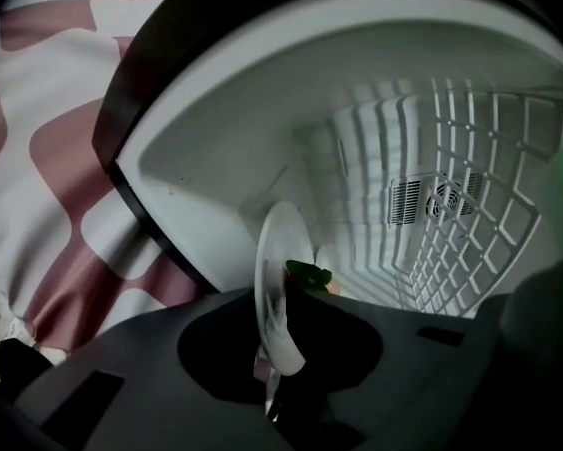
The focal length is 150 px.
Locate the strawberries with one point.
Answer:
(309, 273)

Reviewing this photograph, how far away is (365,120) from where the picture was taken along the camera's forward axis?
15.2cm

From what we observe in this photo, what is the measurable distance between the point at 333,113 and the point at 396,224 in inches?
8.43

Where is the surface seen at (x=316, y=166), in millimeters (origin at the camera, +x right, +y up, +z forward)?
(52, 88, 212)

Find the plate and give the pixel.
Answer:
[277,260]

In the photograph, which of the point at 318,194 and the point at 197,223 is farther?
the point at 318,194

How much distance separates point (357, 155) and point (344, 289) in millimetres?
279

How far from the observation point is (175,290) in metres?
0.09

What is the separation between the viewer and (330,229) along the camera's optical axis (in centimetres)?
28.0

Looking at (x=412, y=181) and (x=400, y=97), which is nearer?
(x=400, y=97)

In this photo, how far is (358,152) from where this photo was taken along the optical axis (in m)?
0.18

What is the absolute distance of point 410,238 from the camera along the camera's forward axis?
24.3 cm

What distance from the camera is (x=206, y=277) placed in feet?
0.26

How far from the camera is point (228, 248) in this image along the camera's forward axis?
88 mm

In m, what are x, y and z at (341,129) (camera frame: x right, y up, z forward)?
(0.079, 0.125, 0.168)

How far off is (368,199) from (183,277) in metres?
0.26

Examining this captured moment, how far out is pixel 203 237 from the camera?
0.07 m

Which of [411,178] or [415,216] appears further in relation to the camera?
[415,216]
